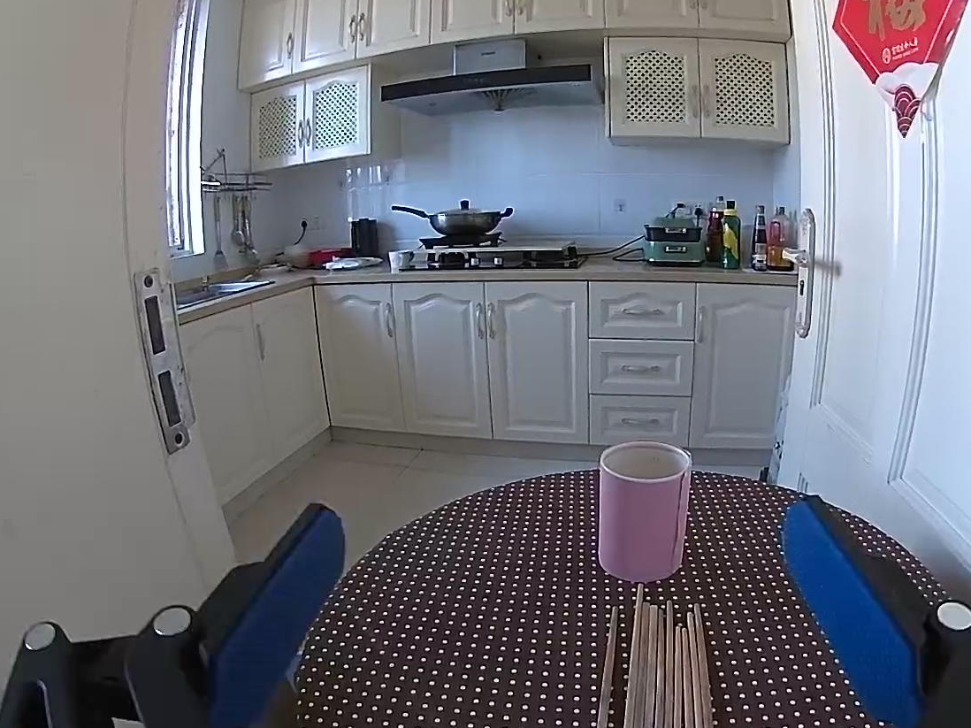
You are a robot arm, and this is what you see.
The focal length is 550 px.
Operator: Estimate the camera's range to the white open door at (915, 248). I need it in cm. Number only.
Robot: 59.5
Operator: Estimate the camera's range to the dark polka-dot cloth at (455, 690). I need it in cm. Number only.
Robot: 34.2
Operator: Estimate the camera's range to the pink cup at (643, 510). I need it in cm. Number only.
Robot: 44.0
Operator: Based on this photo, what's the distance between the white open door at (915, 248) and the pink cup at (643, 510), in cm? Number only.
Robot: 49.6
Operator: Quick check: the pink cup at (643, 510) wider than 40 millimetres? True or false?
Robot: True
